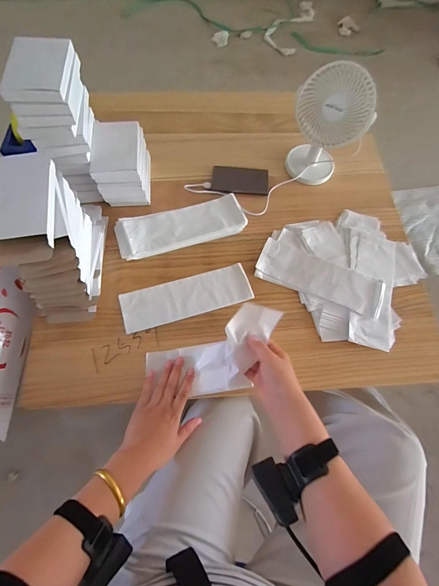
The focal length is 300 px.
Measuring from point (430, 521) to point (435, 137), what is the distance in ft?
5.568

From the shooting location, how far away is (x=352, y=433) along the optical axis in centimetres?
50.1

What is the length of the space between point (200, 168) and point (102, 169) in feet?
0.774

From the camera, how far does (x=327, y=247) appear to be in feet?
2.109

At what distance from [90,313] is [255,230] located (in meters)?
0.371

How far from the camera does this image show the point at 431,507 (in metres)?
0.946

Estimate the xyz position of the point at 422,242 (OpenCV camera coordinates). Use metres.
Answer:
(0.840, -0.207, 1.259)

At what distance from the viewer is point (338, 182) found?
28.54 inches

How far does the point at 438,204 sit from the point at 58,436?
69.34 inches

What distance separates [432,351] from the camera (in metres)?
0.573

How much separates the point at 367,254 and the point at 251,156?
34.5 cm

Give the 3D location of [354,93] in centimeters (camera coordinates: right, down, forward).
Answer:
(24.5, -36.3, 55.4)

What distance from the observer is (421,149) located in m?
1.609

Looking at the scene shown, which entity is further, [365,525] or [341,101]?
[341,101]

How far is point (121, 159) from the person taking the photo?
55.5 centimetres

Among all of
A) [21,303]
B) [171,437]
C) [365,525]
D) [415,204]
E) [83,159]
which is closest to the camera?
[365,525]

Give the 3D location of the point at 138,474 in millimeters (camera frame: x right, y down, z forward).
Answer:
(-113, 254, 426)

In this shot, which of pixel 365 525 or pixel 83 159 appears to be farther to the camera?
pixel 83 159

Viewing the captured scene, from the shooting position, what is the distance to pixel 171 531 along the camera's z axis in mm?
425

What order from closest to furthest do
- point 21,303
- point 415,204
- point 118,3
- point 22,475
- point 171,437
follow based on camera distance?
point 171,437
point 21,303
point 22,475
point 415,204
point 118,3

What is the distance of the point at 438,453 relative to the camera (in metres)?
0.993

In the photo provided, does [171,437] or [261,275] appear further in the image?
[261,275]

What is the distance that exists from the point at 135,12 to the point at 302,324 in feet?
6.734
